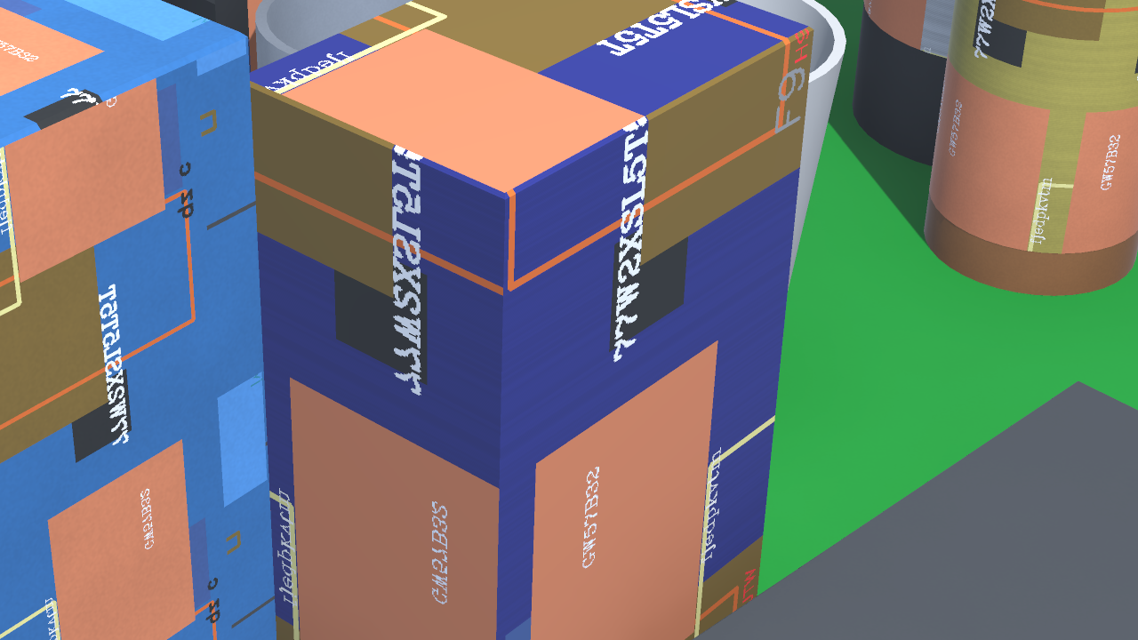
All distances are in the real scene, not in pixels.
As the crow flies, pixel (1001, 288) to pixel (1018, 573) is 172 millimetres.
Depth-wise, of pixel (109, 47) and pixel (312, 556), the nearer is pixel (109, 47).
The distance from the camera to pixel (1001, 288) minus the distance to pixel (1018, 573) comes out to 155 millimetres.
Measured from the camera, pixel (326, 58) is 450 millimetres away.
Weighing pixel (845, 109) against pixel (1135, 532) for camera distance, the nearer is pixel (1135, 532).
In the real scene, pixel (109, 47) and pixel (1135, 532) are separated by 313 millimetres, point to point.
